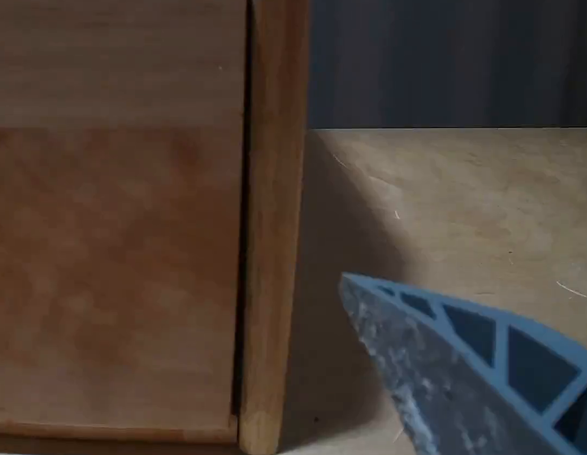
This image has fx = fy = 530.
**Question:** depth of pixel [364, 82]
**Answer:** I'd say 103.3 cm.

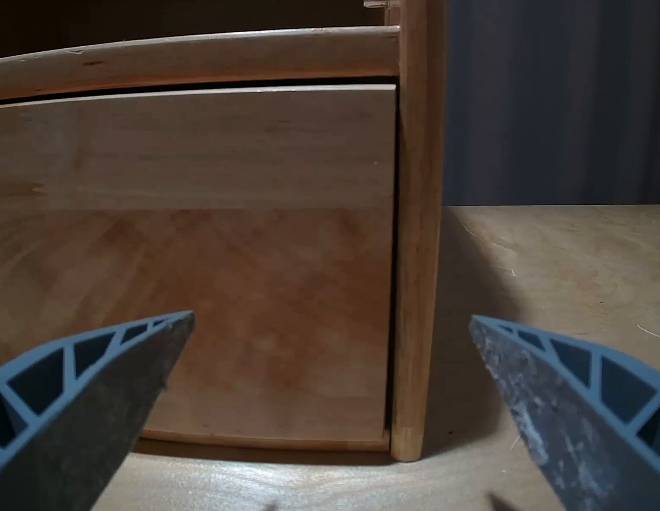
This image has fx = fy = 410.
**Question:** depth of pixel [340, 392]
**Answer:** I'd say 16.3 cm.

